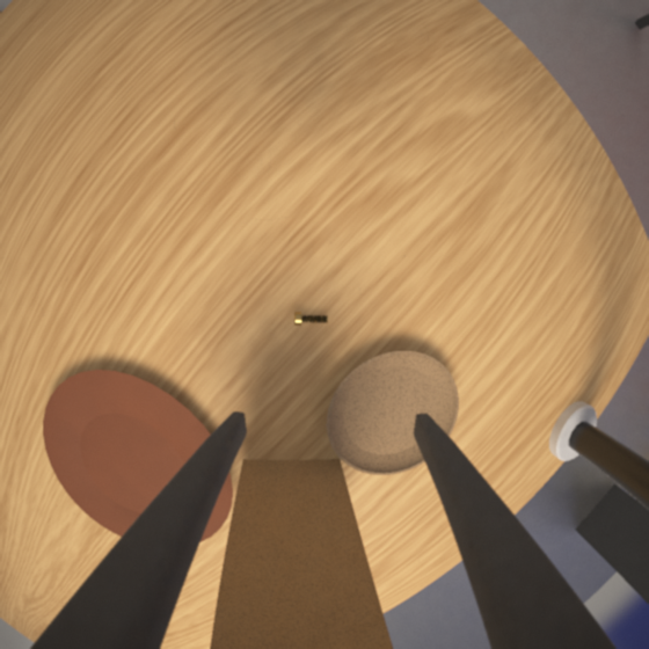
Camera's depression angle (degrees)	78
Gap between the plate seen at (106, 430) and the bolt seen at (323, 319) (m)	0.13
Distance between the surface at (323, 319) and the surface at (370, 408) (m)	0.10
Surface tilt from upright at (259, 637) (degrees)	0
